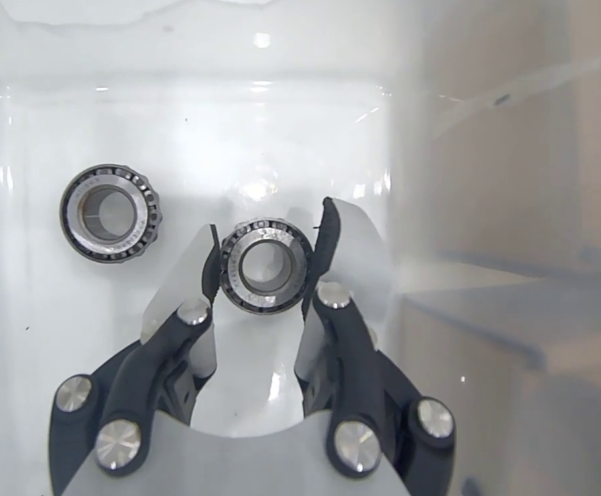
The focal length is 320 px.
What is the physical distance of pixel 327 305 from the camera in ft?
0.286

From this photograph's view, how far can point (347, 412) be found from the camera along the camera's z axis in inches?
2.58

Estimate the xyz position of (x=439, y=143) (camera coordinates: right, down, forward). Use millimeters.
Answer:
(50, -38, 121)

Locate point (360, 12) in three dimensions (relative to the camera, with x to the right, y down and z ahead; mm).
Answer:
(26, -103, 134)

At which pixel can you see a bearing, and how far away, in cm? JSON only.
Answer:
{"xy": [234, 270], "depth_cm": 11.3}

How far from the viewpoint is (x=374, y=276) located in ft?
0.325

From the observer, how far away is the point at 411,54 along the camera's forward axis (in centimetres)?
13.0

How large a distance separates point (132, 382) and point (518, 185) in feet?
0.359

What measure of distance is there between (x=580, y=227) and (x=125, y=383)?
107 mm

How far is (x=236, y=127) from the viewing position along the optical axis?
13.0cm

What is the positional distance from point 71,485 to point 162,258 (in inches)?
3.58

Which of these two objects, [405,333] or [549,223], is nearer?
[549,223]

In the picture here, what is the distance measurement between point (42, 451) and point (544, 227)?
0.207 m

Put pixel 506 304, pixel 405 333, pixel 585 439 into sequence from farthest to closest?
pixel 405 333 > pixel 506 304 > pixel 585 439

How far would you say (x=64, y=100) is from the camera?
114mm

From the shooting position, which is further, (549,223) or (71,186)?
(71,186)

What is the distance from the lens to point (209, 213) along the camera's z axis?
0.434 ft

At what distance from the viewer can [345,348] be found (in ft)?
0.255
